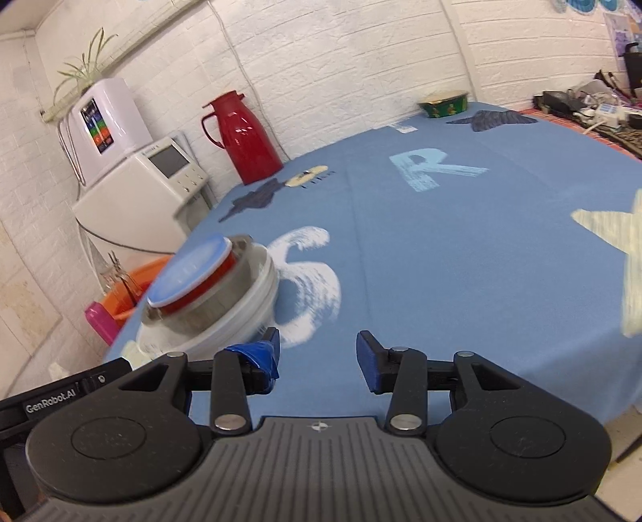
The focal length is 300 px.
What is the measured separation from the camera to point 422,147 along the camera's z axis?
0.540m

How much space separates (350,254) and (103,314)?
0.667 meters

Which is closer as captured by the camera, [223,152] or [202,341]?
[202,341]

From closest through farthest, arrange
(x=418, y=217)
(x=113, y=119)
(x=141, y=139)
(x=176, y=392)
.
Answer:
(x=176, y=392) < (x=418, y=217) < (x=113, y=119) < (x=141, y=139)

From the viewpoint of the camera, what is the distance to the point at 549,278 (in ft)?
0.617

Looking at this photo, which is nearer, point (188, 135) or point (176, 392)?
point (176, 392)

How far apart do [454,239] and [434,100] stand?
0.603m

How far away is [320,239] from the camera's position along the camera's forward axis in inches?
15.56

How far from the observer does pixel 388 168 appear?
0.513 meters

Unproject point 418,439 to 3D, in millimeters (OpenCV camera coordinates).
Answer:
(20, 36, 51)

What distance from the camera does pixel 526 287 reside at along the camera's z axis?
19.5cm

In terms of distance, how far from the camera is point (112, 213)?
79.8 centimetres

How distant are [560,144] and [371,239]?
37.2cm

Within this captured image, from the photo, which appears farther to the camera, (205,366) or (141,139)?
(141,139)

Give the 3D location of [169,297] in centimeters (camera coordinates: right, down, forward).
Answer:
(-13.5, 3.2, 24.2)

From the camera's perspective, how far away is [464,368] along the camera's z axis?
79 millimetres

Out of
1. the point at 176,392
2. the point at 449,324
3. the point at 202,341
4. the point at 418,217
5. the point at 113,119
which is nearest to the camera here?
the point at 176,392

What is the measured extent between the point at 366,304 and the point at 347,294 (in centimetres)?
2.7

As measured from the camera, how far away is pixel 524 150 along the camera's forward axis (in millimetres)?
372

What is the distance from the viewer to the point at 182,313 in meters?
0.237

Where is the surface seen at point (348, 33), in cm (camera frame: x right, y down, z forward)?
(8.2, -68.7, 71.0)

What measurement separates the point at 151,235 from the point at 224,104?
46.5 cm

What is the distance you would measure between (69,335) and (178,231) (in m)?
0.562
